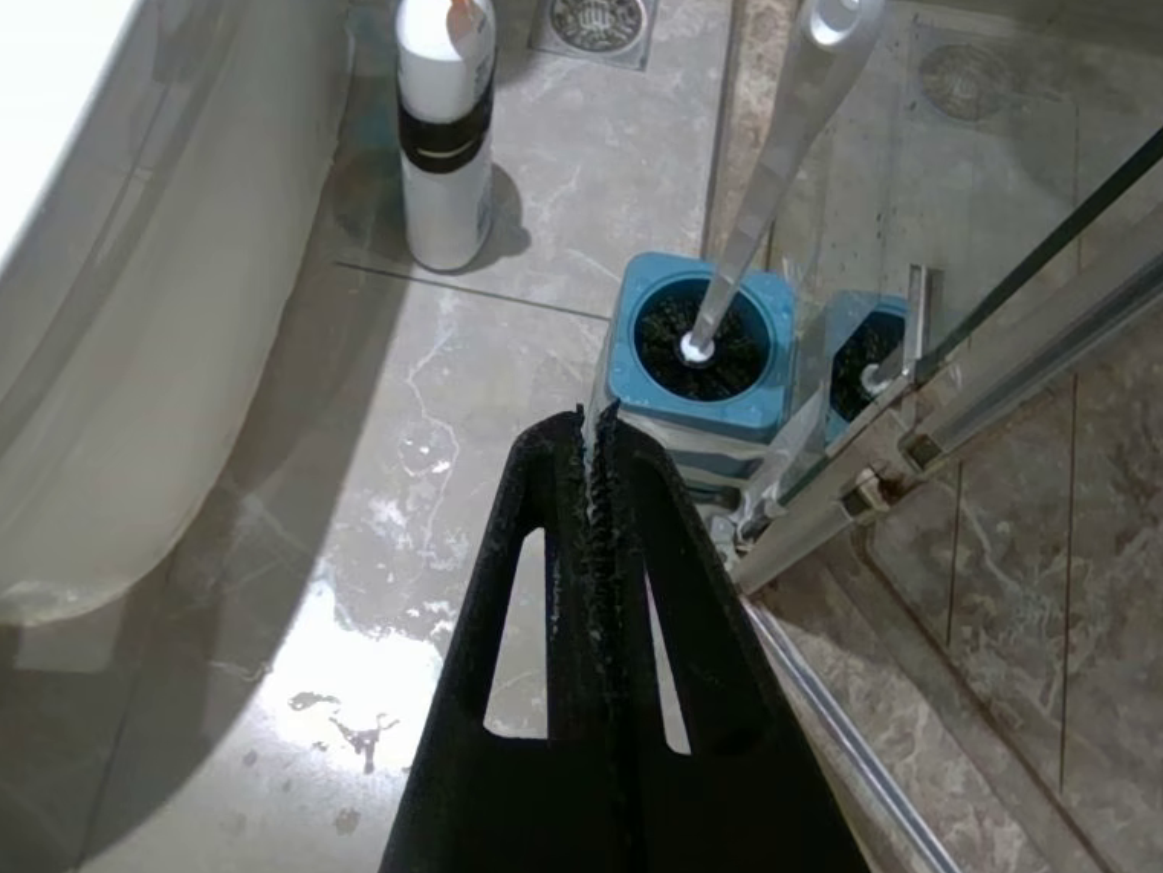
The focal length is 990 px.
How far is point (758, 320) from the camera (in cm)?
56.5
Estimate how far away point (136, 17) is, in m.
0.339
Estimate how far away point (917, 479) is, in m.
0.401
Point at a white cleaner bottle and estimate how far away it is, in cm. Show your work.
Pixel: (443, 115)
Opposite edges: (397, 110), (495, 107)
Size in the image = sqrt((495 - 397)**2 + (110 - 107)**2) = 98 px
Actual size ~ 6.0 cm
Depth = focal length * actual size / size in the image = 990 * 6.0 / 98 = 60.6 cm
